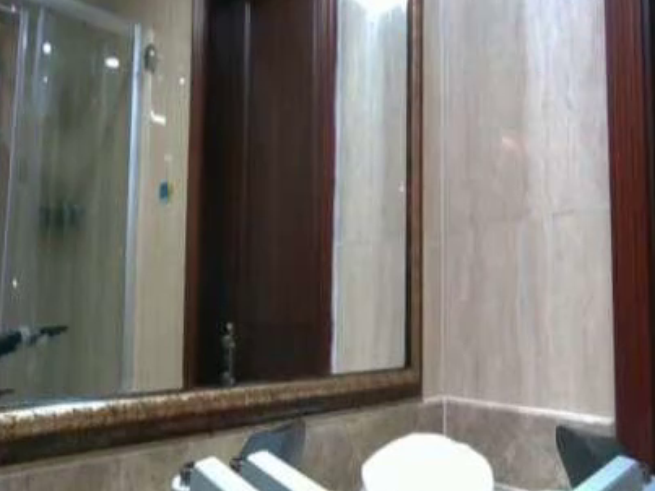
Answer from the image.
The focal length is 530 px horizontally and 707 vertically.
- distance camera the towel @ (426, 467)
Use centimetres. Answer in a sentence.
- The towel @ (426, 467) is at a depth of 82.2 cm.
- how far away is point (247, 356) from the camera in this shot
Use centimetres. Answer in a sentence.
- In camera coordinates, point (247, 356) has a depth of 175.4 cm.
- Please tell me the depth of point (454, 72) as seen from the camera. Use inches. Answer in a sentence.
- Point (454, 72) has a depth from the camera of 46.1 in.
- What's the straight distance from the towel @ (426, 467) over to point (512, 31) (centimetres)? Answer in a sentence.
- The straight-line distance between the towel @ (426, 467) and point (512, 31) is 68.5 cm.
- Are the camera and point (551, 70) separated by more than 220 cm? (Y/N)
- N
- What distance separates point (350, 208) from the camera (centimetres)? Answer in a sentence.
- From the lens, point (350, 208) is about 139.4 cm away.
